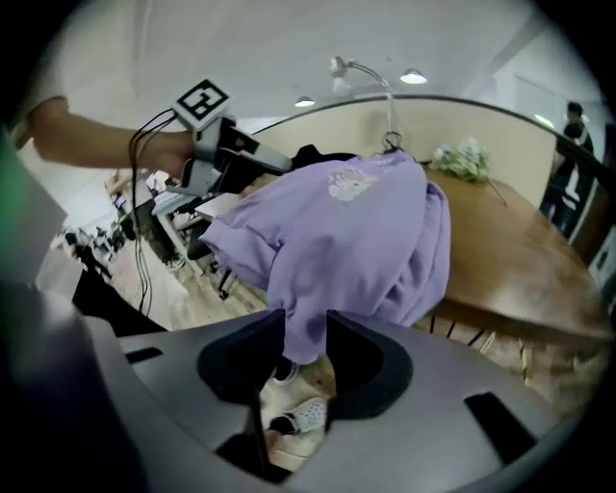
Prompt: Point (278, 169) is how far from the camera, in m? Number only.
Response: 0.207

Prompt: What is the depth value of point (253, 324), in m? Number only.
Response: 0.069

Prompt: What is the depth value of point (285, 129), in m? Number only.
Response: 0.720

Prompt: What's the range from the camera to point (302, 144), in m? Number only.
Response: 0.715

